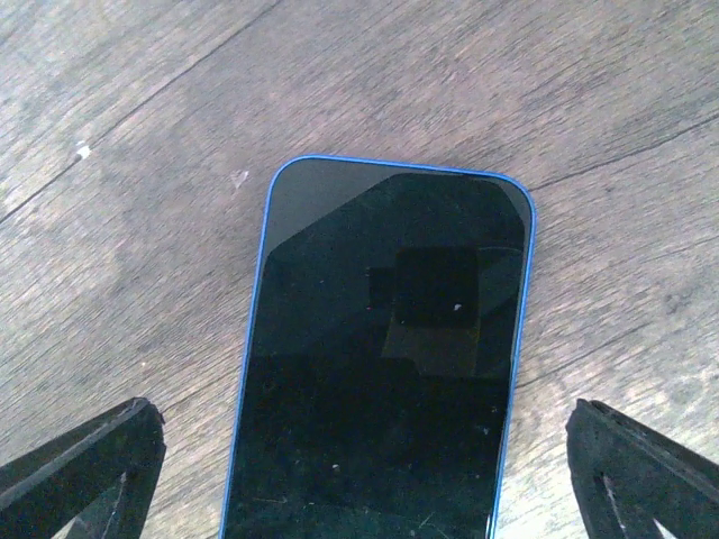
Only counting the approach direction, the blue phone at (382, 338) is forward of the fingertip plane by 26mm.
